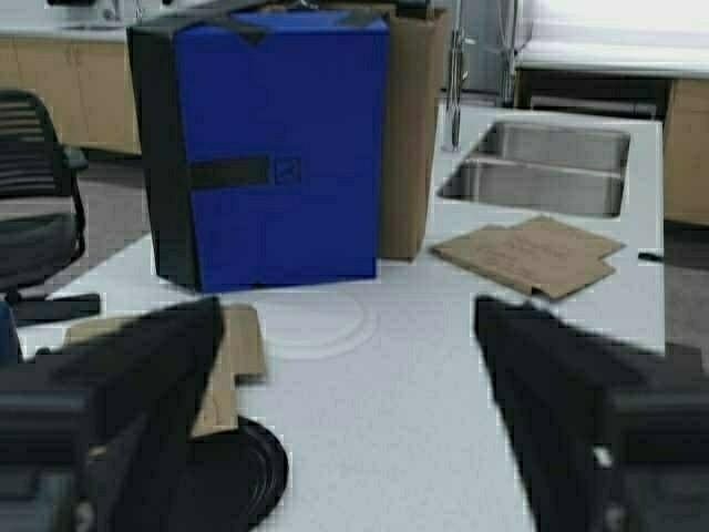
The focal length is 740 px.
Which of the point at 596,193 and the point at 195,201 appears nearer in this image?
the point at 195,201

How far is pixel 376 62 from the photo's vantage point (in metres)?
1.011

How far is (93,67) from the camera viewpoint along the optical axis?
4242 millimetres

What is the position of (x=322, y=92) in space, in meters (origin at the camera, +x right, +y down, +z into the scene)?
(-0.051, -0.266, 1.023)

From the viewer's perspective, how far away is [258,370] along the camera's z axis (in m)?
0.949

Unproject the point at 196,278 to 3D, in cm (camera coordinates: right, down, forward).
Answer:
(-25.4, -0.8, 114.4)

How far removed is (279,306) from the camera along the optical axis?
44.08 inches

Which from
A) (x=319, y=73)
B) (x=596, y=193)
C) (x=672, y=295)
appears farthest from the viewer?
(x=672, y=295)

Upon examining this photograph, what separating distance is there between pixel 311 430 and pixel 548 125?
1482mm

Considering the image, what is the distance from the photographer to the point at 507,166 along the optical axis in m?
1.787

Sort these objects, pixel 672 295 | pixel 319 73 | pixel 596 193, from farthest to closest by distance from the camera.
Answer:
pixel 672 295 → pixel 596 193 → pixel 319 73

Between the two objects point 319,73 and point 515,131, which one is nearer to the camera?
point 319,73

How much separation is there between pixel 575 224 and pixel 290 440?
81.8cm

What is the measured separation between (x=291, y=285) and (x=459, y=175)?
708 millimetres

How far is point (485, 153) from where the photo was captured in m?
1.966

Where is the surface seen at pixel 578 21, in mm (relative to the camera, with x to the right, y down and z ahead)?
(1040, -1248, 3508)

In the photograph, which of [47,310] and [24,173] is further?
[24,173]

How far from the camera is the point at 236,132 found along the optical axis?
40.46 inches

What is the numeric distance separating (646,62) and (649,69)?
6.8cm

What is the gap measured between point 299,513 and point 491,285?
568 millimetres

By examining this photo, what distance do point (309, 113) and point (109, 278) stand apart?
1.511ft

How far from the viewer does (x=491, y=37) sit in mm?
3330

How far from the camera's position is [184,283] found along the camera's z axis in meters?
1.157
